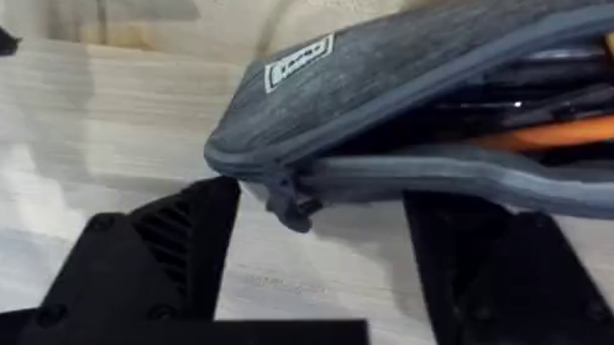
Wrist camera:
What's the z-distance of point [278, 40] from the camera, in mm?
~245 mm.
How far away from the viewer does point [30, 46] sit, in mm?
~278 mm.
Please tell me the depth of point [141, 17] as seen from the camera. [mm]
~257 mm.
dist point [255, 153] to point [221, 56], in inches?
~3.4 in.
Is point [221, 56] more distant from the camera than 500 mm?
No.
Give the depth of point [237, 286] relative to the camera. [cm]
~30.6 cm.
